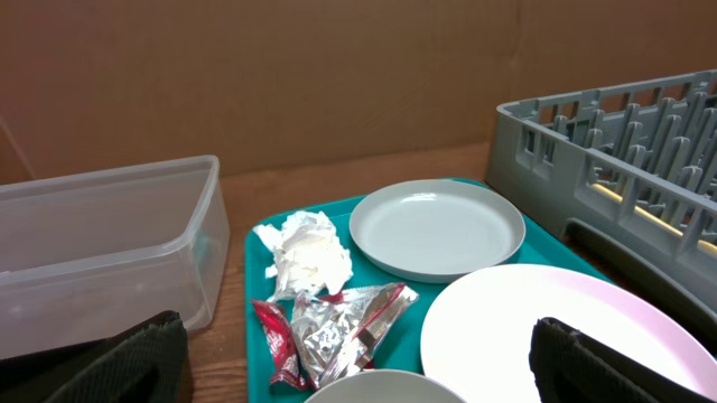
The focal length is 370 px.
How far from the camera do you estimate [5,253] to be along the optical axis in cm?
40.9

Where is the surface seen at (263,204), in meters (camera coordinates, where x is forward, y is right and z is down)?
(0.516, -0.137, 0.002)

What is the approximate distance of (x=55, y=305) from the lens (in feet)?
0.873

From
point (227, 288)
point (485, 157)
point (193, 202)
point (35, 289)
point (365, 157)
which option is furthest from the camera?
point (365, 157)

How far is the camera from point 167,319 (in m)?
0.087

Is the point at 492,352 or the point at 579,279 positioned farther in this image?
the point at 579,279

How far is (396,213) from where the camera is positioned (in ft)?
1.478

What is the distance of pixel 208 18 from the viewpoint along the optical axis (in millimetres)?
506

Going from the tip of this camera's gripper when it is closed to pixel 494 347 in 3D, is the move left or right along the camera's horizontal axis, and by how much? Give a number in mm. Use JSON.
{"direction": "right", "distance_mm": 103}

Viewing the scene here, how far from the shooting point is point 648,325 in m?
0.269

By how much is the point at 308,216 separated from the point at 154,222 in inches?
7.77

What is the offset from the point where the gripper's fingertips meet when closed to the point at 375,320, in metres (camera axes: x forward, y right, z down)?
(0.176, 0.012, 0.054)

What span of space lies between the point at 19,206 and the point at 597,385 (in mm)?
527

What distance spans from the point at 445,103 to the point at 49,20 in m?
0.577

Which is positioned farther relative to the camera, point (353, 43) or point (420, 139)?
point (420, 139)

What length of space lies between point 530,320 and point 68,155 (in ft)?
2.238

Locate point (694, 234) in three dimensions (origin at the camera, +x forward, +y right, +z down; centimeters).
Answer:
(26.4, 24.5, 2.3)

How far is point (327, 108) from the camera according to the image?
0.583 m

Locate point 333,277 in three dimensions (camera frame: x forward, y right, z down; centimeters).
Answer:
(32.9, -2.5, 6.7)

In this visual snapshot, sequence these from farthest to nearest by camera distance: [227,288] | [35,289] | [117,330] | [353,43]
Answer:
[353,43] → [227,288] → [117,330] → [35,289]

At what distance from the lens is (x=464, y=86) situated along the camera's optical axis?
1.952 feet

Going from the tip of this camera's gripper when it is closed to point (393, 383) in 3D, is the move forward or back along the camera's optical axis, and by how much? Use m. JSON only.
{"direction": "forward", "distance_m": 0.120}

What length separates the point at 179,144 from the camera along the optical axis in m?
0.582

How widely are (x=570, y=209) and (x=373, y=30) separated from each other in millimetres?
368

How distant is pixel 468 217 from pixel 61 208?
0.462m

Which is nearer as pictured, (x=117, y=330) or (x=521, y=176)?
(x=117, y=330)

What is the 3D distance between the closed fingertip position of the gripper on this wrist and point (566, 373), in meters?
0.049
